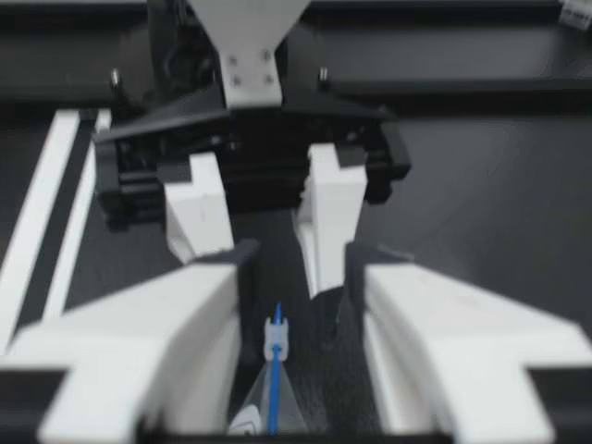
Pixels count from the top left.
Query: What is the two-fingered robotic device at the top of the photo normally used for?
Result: It is normally used for grasping and holding objects.
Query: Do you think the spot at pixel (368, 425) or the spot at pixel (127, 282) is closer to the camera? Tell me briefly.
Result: The closer one is the spot at pixel (368, 425).
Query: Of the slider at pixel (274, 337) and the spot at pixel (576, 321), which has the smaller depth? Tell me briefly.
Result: The slider at pixel (274, 337), it seems.
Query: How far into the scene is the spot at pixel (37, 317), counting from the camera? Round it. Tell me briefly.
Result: 38 cm.
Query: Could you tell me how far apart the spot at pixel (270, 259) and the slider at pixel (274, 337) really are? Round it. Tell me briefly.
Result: Straight line: 16 cm.
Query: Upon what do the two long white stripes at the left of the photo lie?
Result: On the dark surface
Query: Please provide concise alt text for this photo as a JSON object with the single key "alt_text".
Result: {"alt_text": "Two robotic grippers with white-tipped fingers face each other over a dark surface, with a clear item bearing a blue strip between the nearer fingers."}
